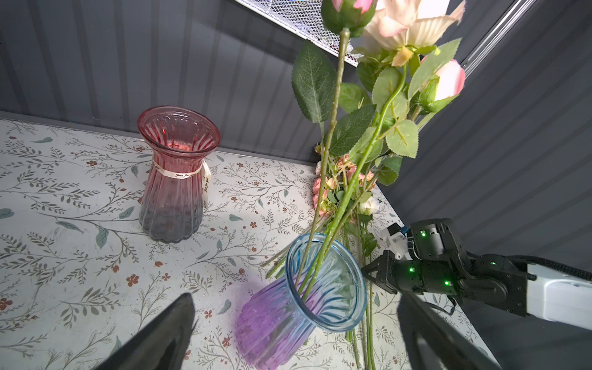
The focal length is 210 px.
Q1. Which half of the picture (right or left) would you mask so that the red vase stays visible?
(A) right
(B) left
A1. (A)

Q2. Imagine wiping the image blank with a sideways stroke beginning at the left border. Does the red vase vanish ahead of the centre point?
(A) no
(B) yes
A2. (B)

